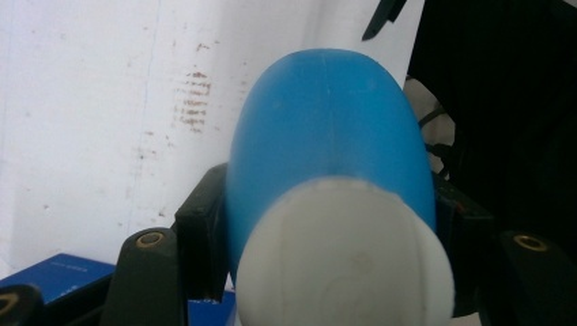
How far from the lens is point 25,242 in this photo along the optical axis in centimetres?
39.2

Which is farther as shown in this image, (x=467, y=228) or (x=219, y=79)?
(x=219, y=79)

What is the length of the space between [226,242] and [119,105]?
354mm

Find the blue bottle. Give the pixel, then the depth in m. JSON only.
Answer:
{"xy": [327, 122], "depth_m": 0.070}

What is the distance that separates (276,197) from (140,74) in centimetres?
35.9

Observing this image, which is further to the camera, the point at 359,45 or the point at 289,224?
the point at 359,45

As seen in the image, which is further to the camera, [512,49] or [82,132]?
[512,49]

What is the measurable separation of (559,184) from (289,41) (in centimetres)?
37.4

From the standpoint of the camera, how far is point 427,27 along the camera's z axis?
45.9cm

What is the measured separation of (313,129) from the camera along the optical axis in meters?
0.07

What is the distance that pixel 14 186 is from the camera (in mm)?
383

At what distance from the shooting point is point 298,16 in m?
0.34

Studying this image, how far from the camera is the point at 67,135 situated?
371 millimetres

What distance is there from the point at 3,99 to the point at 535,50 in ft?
2.33

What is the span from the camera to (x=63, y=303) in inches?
2.46

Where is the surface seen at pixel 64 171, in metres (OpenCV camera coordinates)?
(-0.289, 0.011, 0.378)

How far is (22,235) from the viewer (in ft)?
1.28

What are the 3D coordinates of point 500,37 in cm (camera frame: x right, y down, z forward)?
(30.7, -18.3, 42.5)
